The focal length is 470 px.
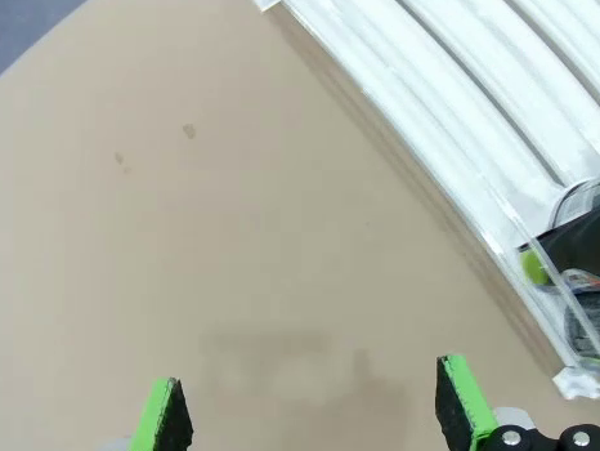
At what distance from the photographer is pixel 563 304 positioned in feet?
0.89

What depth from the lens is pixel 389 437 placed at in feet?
0.92

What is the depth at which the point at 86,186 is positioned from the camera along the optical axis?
330 millimetres

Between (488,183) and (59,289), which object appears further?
(59,289)

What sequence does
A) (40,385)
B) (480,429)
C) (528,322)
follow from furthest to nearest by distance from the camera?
(40,385), (528,322), (480,429)

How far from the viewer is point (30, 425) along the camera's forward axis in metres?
0.30

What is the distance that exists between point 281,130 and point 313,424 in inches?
7.84

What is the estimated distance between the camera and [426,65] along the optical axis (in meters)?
0.31

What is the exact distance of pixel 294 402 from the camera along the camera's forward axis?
0.29 meters

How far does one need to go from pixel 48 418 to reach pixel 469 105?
0.39 meters

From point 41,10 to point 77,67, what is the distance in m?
1.52

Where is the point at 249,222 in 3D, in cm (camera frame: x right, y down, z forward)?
(-3.4, -0.2, 31.2)

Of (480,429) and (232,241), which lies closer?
(480,429)

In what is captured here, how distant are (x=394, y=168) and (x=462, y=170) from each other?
0.150 feet

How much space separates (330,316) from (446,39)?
21.4 centimetres

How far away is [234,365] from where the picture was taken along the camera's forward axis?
0.30 meters

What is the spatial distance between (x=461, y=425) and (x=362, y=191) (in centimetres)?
21.2

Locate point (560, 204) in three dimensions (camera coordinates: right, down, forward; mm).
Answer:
(136, -12, 218)

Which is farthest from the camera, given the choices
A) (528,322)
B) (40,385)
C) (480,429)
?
(40,385)

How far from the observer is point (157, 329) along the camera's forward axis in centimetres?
30.6

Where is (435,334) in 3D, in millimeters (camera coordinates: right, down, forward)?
(87, 70, 287)

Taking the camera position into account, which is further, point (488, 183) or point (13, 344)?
point (13, 344)

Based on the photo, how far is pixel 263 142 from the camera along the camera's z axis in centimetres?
32.0
